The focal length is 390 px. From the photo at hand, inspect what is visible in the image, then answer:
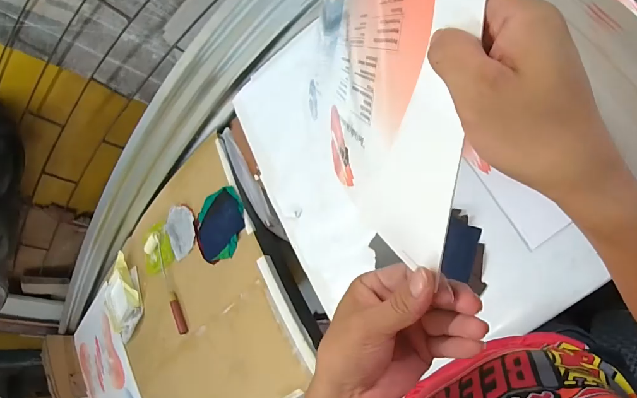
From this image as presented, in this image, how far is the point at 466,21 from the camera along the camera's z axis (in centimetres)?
16.6

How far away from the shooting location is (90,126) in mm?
1022

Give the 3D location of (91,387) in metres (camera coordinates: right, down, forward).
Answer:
(-0.987, 0.687, 1.243)

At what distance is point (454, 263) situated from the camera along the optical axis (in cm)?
57.6

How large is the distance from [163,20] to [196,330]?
2.596 ft

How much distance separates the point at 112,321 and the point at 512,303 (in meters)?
1.25

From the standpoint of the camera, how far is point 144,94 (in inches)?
39.99

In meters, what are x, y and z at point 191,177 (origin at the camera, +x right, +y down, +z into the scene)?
(-0.366, -0.066, 1.060)

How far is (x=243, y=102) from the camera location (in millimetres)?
942

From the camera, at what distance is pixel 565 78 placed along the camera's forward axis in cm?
12.5

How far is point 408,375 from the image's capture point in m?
0.25

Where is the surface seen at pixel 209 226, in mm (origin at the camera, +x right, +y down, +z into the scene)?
(-285, 62, 974)

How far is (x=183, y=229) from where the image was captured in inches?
40.58

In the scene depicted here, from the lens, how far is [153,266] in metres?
1.08
